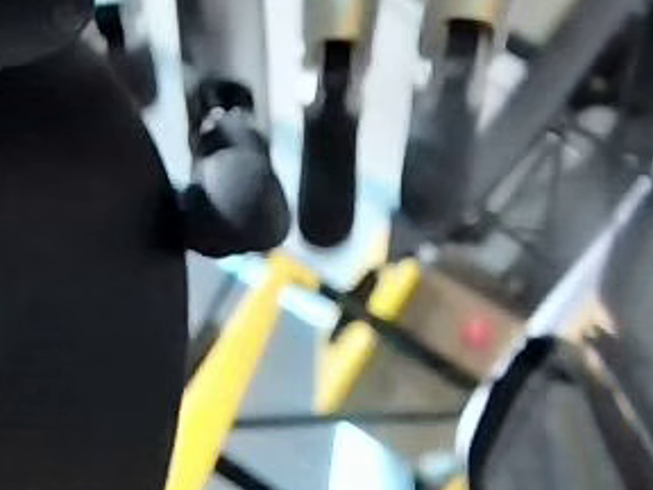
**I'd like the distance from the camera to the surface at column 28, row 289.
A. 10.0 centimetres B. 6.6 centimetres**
A

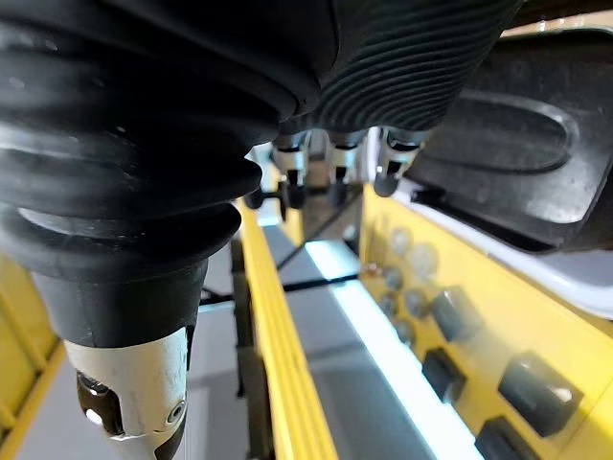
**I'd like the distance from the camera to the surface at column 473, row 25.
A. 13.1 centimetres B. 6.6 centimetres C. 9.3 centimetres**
B

